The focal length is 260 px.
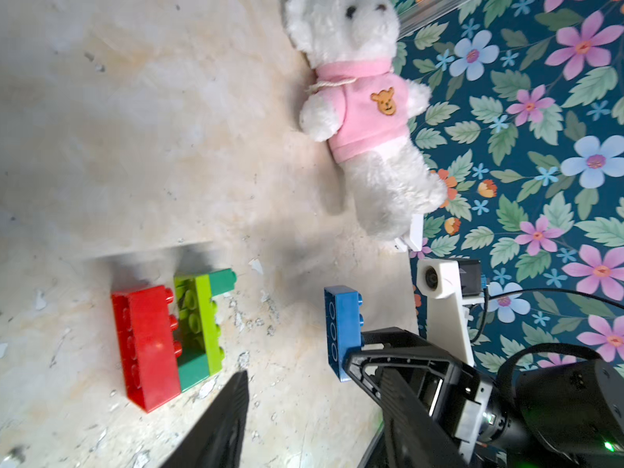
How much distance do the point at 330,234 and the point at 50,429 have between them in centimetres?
29.3

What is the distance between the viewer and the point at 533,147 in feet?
1.666

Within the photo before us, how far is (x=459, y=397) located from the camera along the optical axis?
17.6 cm

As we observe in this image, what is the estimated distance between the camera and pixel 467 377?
0.183m

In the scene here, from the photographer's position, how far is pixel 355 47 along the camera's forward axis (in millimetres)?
303

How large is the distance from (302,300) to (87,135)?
0.229 meters

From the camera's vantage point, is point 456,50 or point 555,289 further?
point 456,50

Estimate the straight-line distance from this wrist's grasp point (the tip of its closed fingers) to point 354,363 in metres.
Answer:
0.098

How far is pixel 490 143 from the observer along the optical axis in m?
0.551

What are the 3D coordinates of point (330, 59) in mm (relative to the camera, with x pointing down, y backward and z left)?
(-202, -323, -23)

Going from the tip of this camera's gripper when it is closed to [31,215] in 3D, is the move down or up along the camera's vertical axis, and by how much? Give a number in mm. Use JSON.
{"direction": "up", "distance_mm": 60}

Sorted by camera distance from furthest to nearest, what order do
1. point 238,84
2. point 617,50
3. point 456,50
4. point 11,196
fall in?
point 456,50 > point 617,50 > point 238,84 > point 11,196

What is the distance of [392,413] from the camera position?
0.284 ft

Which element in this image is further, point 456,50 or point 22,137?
point 456,50

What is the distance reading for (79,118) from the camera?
162 millimetres

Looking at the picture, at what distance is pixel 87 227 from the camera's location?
160 mm

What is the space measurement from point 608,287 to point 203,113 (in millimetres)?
716

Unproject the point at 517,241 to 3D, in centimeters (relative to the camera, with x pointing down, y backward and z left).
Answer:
(1.6, -54.4, -44.1)

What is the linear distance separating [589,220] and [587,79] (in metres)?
0.236

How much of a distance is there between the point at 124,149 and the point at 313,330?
24.9 cm

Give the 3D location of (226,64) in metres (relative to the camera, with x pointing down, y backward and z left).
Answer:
(-0.151, -0.252, 0.081)

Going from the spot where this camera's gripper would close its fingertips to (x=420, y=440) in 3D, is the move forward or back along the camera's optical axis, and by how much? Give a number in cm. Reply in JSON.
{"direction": "back", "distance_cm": 2.3}

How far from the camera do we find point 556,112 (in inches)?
18.90

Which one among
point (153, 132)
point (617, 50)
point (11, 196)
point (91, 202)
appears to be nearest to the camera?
point (11, 196)

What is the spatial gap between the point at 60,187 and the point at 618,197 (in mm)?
748

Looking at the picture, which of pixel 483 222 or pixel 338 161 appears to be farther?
pixel 483 222

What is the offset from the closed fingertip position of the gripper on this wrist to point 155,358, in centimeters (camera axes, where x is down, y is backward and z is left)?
(1.7, -5.9, 9.3)
